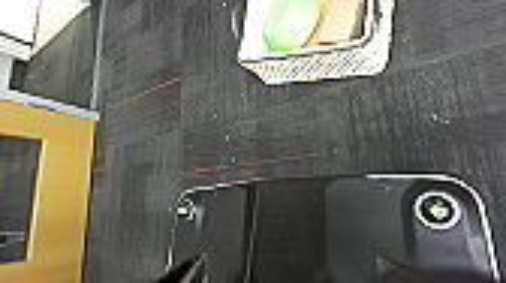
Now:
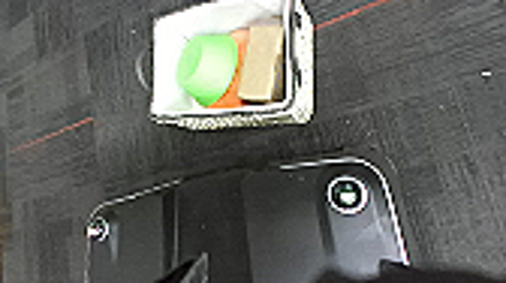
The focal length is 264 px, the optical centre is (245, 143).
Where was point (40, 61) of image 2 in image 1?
[143, 34]
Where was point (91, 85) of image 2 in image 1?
[184, 51]
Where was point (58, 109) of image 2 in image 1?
[153, 72]
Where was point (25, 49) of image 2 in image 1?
[133, 25]
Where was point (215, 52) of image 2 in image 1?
[301, 6]
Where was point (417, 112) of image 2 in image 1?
[500, 60]
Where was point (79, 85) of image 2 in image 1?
[173, 51]
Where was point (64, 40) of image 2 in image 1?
[165, 16]
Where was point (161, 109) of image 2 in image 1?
[246, 57]
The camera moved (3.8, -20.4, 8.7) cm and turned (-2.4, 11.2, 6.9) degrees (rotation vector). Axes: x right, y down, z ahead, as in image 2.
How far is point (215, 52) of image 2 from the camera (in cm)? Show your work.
In image 1: (301, 6)
Lens distortion: small
Corrected for the turn = (301, 6) rotated by (2.4, -11.2, -6.9) degrees = (232, -9)
Parallax in y = -9 - 52 = -61 px
Pixels from centre = -9 - 143 = -152 px
Depth = (focal length · move down - pixels from centre · move ahead) / parallax = (264 · (-20.4) - (-152) · 8.7) / (-61) = (-5385.6 - (-1322.4)) / (-61) = -4063.2 / (-61) = 66.6 cm
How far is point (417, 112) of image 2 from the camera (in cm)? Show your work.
In image 1: (500, 60)
Lens distortion: small
Corrected for the turn = (500, 60) rotated by (2.4, -11.2, -6.9) degrees = (408, 37)
Parallax in y = 37 - 112 = -75 px
Pixels from centre = 37 - 143 = -106 px
Depth = (focal length · move down - pixels from centre · move ahead) / parallax = (264 · (-20.4) - (-106) · 8.7) / (-75) = (-5385.6 - (-922.2)) / (-75) = -4463.4 / (-75) = 59.5 cm
